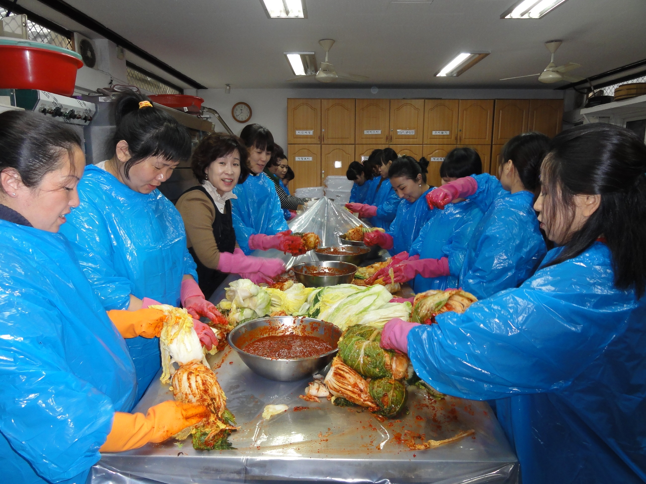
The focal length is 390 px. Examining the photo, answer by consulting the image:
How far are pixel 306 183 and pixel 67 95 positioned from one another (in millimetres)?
6314

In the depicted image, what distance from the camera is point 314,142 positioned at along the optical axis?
8844 millimetres

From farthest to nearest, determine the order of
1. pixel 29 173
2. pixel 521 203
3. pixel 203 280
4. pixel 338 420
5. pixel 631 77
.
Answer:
pixel 631 77, pixel 203 280, pixel 521 203, pixel 338 420, pixel 29 173

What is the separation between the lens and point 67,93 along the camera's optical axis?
287 cm

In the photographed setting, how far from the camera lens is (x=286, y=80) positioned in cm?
691

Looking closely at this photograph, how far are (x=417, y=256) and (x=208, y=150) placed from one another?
1.70 metres

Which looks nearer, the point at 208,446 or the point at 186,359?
the point at 208,446

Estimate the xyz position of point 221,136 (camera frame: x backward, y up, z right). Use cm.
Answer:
(-262, 72, -69)

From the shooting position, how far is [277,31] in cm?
526

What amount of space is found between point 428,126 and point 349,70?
2.37 metres

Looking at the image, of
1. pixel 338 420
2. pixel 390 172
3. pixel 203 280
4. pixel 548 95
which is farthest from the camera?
pixel 548 95

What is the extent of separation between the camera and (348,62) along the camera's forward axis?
688 cm

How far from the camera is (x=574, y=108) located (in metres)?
9.31

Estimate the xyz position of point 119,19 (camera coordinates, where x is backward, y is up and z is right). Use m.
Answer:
(-4.94, 2.84, -2.60)

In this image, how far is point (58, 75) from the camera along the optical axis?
8.71 feet

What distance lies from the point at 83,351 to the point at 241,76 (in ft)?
25.9

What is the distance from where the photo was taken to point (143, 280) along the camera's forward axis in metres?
1.74

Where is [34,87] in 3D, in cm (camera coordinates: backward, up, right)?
(-252, 101, -188)

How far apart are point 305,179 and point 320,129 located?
118 centimetres

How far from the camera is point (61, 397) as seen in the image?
841 millimetres

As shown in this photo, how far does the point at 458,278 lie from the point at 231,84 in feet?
26.1

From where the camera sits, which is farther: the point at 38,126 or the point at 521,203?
the point at 521,203
